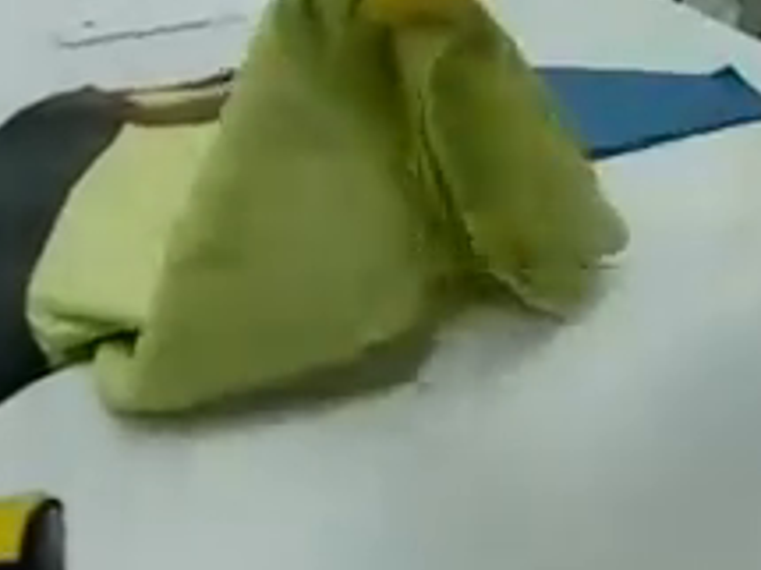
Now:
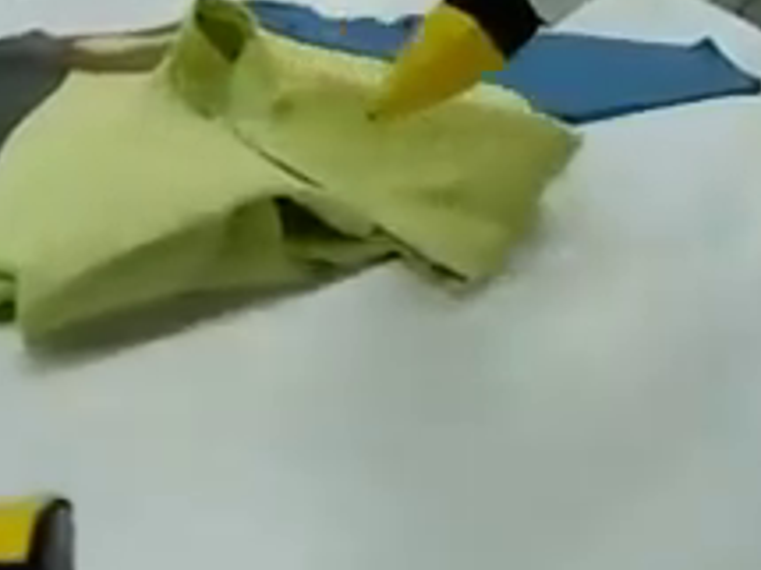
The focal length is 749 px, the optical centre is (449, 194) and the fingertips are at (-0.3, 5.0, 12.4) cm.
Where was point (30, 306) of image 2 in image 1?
[108, 347]
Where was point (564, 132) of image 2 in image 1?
[598, 170]
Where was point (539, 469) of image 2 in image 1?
[586, 489]
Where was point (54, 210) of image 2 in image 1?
[124, 256]
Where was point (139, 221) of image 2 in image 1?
[208, 266]
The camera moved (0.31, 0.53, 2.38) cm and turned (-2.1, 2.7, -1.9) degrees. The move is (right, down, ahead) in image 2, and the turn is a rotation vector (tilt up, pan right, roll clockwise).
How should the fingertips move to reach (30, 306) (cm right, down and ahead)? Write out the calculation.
In image 1: (108, 347)
Lens distortion: too large to triangulate
Estimated depth ≈ 20.9 cm
Right of the camera ≈ -13.3 cm
Down from the camera ≈ 3.6 cm
From the fingertips = (right, down, depth) − fingertips = (-13.3, 3.6, 20.9) − (-0.3, 5.0, 12.4) = (-13.0, -1.4, 8.5) cm
Is that point where the fingertips would close? no
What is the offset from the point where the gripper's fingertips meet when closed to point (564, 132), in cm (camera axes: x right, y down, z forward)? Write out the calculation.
In image 1: (598, 170)
Lens distortion: too large to triangulate
Estimated depth ≈ 33.6 cm
Right of the camera = (x − centre x) × depth / focal length = (564 − 449) × 33.6 / 749 = 5.2 cm
Down from the camera = (y − centre y) × depth / focal length = (132 − 194) × 33.6 / 749 = -2.8 cm
From the fingertips = (right, down, depth) − fingertips = (5.2, -2.8, 33.6) − (-0.3, 5.0, 12.4) = (5.5, -7.8, 21.2) cm
Is that point where the fingertips would close? no
